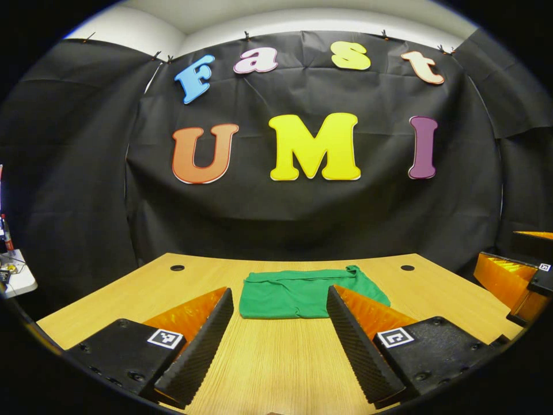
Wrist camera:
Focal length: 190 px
What is the Euclidean distance between the surface at x=278, y=121 and the green shirt at x=303, y=291? Tell me briefly. About 0.643 m apart.
Is the green shirt at x=303, y=291 or the surface at x=278, y=121 the nearer one? Answer in a sentence. That's the green shirt at x=303, y=291.
Tell me the distance between the camera and the surface at x=379, y=93. Tell me briefly. About 0.543 m from the camera.
